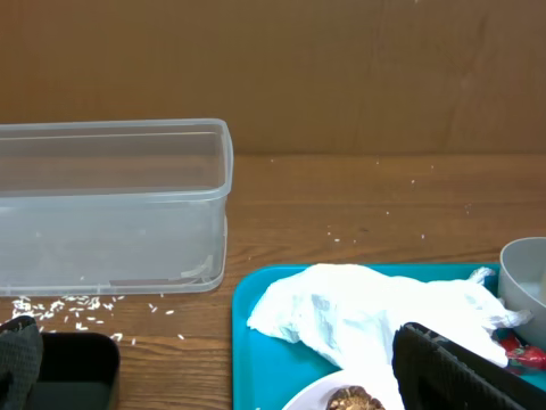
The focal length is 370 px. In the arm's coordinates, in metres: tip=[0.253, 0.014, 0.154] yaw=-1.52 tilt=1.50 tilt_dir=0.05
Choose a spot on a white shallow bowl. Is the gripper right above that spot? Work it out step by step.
White shallow bowl: pixel (375, 379)
Where the gripper would land: below the picture
Gap right in the picture ≈ 0.101 m
Gap up in the picture ≈ 0.085 m
Picture right, in the arm's axes = (cos(yaw), sin(yaw)) = (cos(-1.52), sin(-1.52)) = (0.051, -0.999)
Picture up, in the arm's axes = (-sin(yaw), cos(yaw)) = (0.999, 0.051)
Move = gap right · picture right + gap up · picture up = 0.101 · (0.051, -0.999) + 0.085 · (0.999, 0.051) = (0.090, -0.097) m
Target = tip + move = (0.253, 0.014) + (0.090, -0.097) = (0.343, -0.083) m
Length of the move = √(0.090² + (-0.097)²) = 0.132 m
Lined up (within 0.02 m)? 0.132 ≥ 0.02, so no
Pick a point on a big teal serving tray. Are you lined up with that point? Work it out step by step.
Big teal serving tray: pixel (278, 366)
Where the gripper would land: below the picture
Gap right in the picture ≈ 0.042 m
Gap up in the picture ≈ 0.108 m
Picture right, in the arm's axes = (cos(yaw), sin(yaw)) = (cos(-1.52), sin(-1.52)) = (0.051, -0.999)
Picture up, in the arm's axes = (-sin(yaw), cos(yaw)) = (0.999, 0.051)
Move = gap right · picture right + gap up · picture up = 0.042 · (0.051, -0.999) + 0.108 · (0.999, 0.051) = (0.110, -0.036) m
Target = tip + move = (0.253, 0.014) + (0.110, -0.036) = (0.363, -0.022) m
Length of the move = √(0.110² + (-0.036)²) = 0.116 m
Lined up (within 0.02 m)? 0.116 ≥ 0.02, so no
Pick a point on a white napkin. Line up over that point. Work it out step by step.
White napkin: pixel (338, 308)
Where the gripper would land: below the picture
Gap right in the picture ≈ 0.085 m
Gap up in the picture ≈ 0.126 m
Picture right, in the arm's axes = (cos(yaw), sin(yaw)) = (cos(-1.52), sin(-1.52)) = (0.051, -0.999)
Picture up, in the arm's axes = (-sin(yaw), cos(yaw)) = (0.999, 0.051)
Move = gap right · picture right + gap up · picture up = 0.085 · (0.051, -0.999) + 0.126 · (0.999, 0.051) = (0.130, -0.078) m
Target = tip + move = (0.253, 0.014) + (0.130, -0.078) = (0.383, -0.064) m
Length of the move = √(0.130² + (-0.078)²) = 0.152 m
Lined up before the move (within 0.02 m)? 0.152 ≥ 0.02, so no
